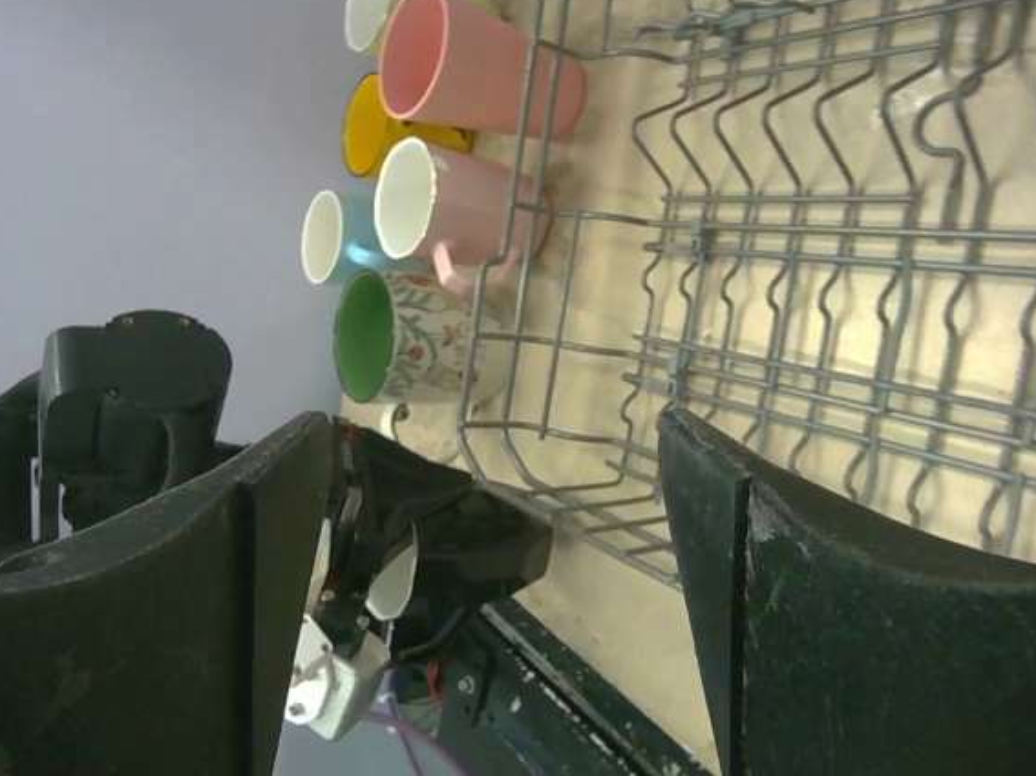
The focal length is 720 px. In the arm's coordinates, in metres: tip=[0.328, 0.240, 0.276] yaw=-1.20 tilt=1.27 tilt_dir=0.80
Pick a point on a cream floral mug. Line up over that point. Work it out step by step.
Cream floral mug: pixel (402, 327)
Going straight down, the gripper lands at: (990, 440)
Offset right in the image: about -0.319 m
Offset up in the image: about 0.087 m
Image right, in the arm's axes = (cos(yaw), sin(yaw)) = (cos(-1.20), sin(-1.20)) = (0.362, -0.932)
Image up, in the arm's axes = (-sin(yaw), cos(yaw)) = (0.932, 0.362)
Move = offset right * image right + offset up * image up = -0.319 * (0.362, -0.932) + 0.087 * (0.932, 0.362) = (-0.034, 0.329) m
New position = tip + move = (0.328, 0.240) + (-0.034, 0.329) = (0.294, 0.569) m
Length of the move = sqrt((-0.034)^2 + 0.329^2) = 0.331 m
Already lined up (within 0.02 m)? 0.331 >= 0.02, so no
